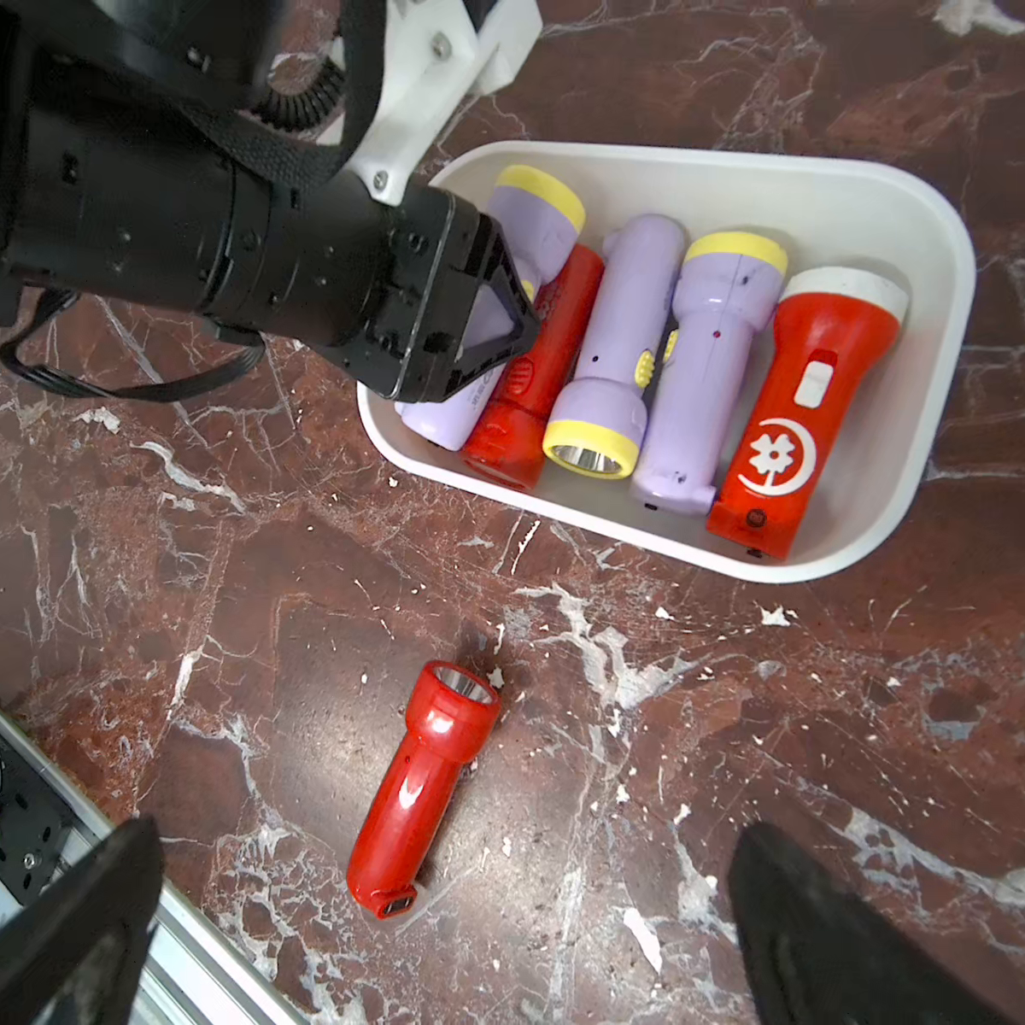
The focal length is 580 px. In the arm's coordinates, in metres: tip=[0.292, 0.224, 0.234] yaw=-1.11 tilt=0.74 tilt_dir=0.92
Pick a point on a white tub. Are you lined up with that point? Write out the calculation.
White tub: pixel (844, 211)
Spot straight below the gripper: (604, 700)
Gap right in the picture ≈ 0.114 m
Gap up in the picture ≈ 0.198 m
Picture right, in the arm's axes = (cos(yaw), sin(yaw)) = (cos(-1.11), sin(-1.11)) = (0.445, -0.896)
Picture up, in the arm's axes = (-sin(yaw), cos(yaw)) = (0.896, 0.445)
Move = gap right * picture right + gap up * picture up = 0.114 * (0.445, -0.896) + 0.198 * (0.896, 0.445) = (0.228, -0.014) m
Target = tip + move = (0.292, 0.224) + (0.228, -0.014) = (0.520, 0.210) m
Distance to move = sqrt(0.228^2 + (-0.014)^2) = 0.228 m
Lined up (within 0.02 m)? 0.228 >= 0.02, so no
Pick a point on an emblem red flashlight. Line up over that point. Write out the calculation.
Emblem red flashlight: pixel (838, 318)
Spot straight below the gripper: (604, 700)
Gap right in the picture ≈ 0.108 m
Gap up in the picture ≈ 0.154 m
Picture right, in the arm's axes = (cos(yaw), sin(yaw)) = (cos(-1.11), sin(-1.11)) = (0.445, -0.896)
Picture up, in the arm's axes = (-sin(yaw), cos(yaw)) = (0.896, 0.445)
Move = gap right * picture right + gap up * picture up = 0.108 * (0.445, -0.896) + 0.154 * (0.896, 0.445) = (0.186, -0.028) m
Target = tip + move = (0.292, 0.224) + (0.186, -0.028) = (0.478, 0.196) m
Distance to move = sqrt(0.186^2 + (-0.028)^2) = 0.188 m
Already lined up (within 0.02 m)? 0.188 >= 0.02, so no
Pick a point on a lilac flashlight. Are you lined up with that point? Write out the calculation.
Lilac flashlight: pixel (735, 265)
Spot straight below the gripper: (604, 700)
Gap right in the picture ≈ 0.071 m
Gap up in the picture ≈ 0.184 m
Picture right, in the arm's axes = (cos(yaw), sin(yaw)) = (cos(-1.11), sin(-1.11)) = (0.445, -0.896)
Picture up, in the arm's axes = (-sin(yaw), cos(yaw)) = (0.896, 0.445)
Move = gap right * picture right + gap up * picture up = 0.071 * (0.445, -0.896) + 0.184 * (0.896, 0.445) = (0.196, 0.018) m
Target = tip + move = (0.292, 0.224) + (0.196, 0.018) = (0.488, 0.242) m
Distance to move = sqrt(0.196^2 + 0.018^2) = 0.197 m
Lined up (within 0.02 m)? 0.197 >= 0.02, so no
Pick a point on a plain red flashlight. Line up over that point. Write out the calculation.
Plain red flashlight: pixel (451, 717)
Spot straight below the gripper: (604, 700)
Gap right in the picture ≈ -0.069 m
Gap up in the picture ≈ -0.006 m
Picture right, in the arm's axes = (cos(yaw), sin(yaw)) = (cos(-1.11), sin(-1.11)) = (0.445, -0.896)
Picture up, in the arm's axes = (-sin(yaw), cos(yaw)) = (0.896, 0.445)
Move = gap right * picture right + gap up * picture up = -0.069 * (0.445, -0.896) + (-0.006) * (0.896, 0.445) = (-0.036, 0.059) m
Target = tip + move = (0.292, 0.224) + (-0.036, 0.059) = (0.256, 0.283) m
Distance to move = sqrt((-0.036)^2 + 0.059^2) = 0.069 m
Already lined up (within 0.02 m)? 0.069 >= 0.02, so no
